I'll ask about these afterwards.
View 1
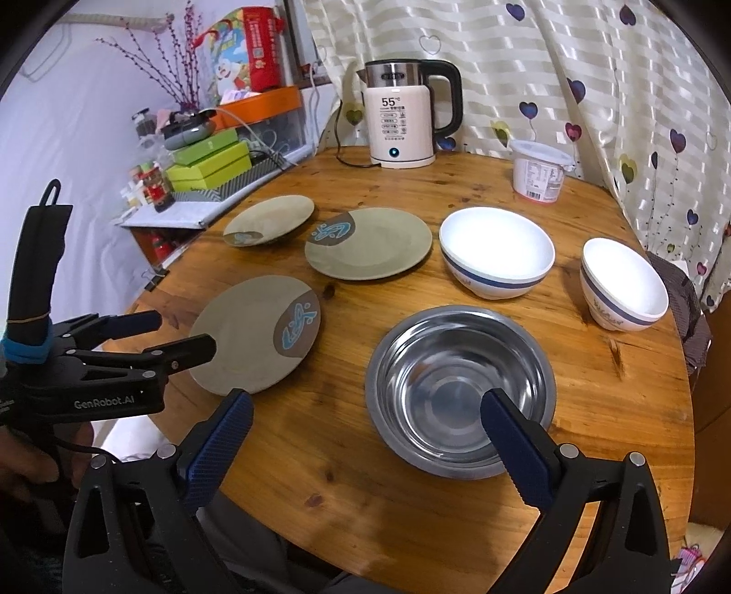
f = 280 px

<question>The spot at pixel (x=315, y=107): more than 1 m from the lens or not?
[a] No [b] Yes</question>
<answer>[a]</answer>
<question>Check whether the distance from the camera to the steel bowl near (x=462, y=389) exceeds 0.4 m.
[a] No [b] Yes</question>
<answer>[a]</answer>
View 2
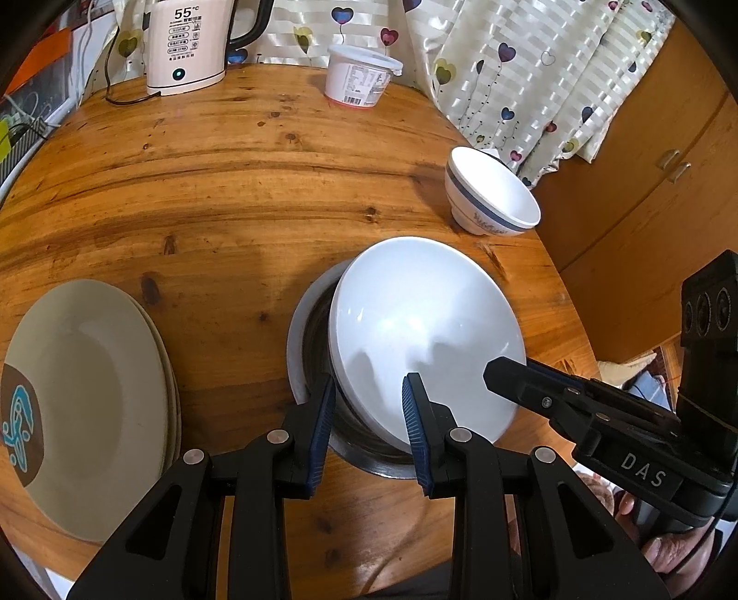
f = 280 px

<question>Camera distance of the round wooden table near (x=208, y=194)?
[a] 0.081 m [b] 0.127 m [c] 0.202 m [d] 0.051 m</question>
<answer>[c]</answer>
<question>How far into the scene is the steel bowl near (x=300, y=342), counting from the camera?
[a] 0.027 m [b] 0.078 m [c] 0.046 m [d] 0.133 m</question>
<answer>[d]</answer>
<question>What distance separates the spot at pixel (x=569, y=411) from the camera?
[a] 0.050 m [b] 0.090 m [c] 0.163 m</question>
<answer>[b]</answer>
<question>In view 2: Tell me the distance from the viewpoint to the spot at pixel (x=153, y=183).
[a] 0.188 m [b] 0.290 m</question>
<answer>[a]</answer>
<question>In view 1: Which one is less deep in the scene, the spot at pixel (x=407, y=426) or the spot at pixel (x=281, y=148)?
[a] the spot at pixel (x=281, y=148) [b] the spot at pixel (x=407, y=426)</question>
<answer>[b]</answer>
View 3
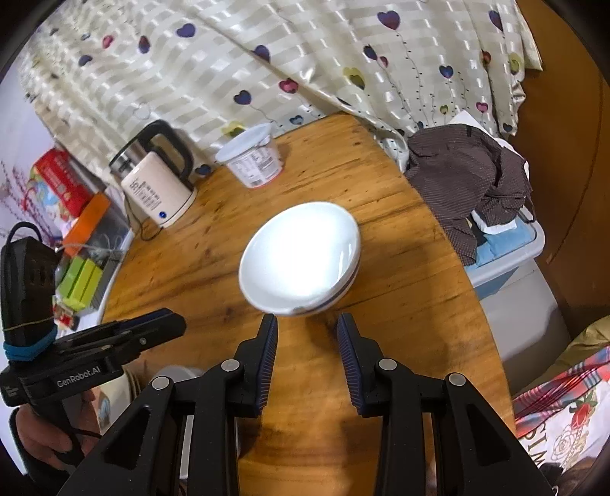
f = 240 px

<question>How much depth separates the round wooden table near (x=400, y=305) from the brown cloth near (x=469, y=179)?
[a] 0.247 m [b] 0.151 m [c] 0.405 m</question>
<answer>[a]</answer>
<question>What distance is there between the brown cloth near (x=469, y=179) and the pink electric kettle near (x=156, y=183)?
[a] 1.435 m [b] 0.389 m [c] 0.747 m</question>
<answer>[c]</answer>
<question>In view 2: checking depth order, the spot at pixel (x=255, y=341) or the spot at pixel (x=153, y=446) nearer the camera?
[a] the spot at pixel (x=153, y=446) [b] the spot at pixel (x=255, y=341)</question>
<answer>[a]</answer>
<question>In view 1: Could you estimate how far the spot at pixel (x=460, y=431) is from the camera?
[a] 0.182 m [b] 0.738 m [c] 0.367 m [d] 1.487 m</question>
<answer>[a]</answer>
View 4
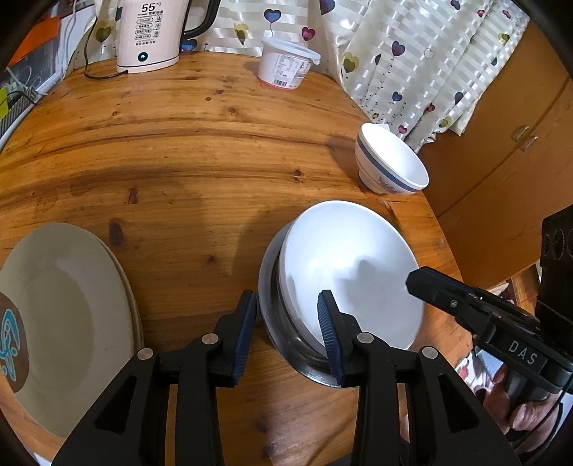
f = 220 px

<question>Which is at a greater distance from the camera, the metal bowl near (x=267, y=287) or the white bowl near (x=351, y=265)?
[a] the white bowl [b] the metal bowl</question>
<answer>[a]</answer>
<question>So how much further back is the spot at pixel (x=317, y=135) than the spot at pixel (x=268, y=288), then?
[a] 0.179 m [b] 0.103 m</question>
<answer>[a]</answer>
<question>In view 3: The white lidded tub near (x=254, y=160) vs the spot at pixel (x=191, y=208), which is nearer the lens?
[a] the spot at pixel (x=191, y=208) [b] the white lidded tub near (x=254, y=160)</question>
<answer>[b]</answer>
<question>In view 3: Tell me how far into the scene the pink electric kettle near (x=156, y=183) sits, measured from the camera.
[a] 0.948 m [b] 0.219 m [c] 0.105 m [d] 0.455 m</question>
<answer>[d]</answer>
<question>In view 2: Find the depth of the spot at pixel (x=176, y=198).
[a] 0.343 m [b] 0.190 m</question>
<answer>[b]</answer>
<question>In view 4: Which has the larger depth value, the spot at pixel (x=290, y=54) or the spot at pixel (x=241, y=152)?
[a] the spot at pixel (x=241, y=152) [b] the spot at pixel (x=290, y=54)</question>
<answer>[b]</answer>
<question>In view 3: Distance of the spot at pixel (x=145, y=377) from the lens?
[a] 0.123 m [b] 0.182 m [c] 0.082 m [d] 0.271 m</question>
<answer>[d]</answer>
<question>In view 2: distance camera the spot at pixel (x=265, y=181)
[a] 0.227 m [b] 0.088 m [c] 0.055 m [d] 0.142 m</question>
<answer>[a]</answer>
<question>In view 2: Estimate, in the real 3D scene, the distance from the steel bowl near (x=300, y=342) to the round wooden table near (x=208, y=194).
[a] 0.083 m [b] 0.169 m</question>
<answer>[b]</answer>
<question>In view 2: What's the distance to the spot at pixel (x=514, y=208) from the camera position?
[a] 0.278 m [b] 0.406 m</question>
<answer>[a]</answer>
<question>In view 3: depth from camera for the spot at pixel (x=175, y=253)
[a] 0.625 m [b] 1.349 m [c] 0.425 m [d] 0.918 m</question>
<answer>[c]</answer>
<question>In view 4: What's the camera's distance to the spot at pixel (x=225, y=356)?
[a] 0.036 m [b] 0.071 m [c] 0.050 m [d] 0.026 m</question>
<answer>[b]</answer>
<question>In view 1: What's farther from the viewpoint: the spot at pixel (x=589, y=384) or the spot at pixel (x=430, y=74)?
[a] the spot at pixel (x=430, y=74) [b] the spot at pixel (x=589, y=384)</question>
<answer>[a]</answer>
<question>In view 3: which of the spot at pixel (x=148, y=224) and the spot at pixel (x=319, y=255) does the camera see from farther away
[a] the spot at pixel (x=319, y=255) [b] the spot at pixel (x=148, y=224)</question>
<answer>[b]</answer>
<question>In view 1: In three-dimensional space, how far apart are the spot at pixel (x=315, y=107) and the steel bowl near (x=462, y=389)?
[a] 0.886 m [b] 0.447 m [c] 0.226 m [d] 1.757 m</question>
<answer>[a]</answer>
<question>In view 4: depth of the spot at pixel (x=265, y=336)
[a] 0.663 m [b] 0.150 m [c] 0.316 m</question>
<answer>[b]</answer>
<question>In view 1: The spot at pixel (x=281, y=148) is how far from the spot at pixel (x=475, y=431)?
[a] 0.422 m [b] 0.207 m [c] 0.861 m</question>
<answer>[c]</answer>
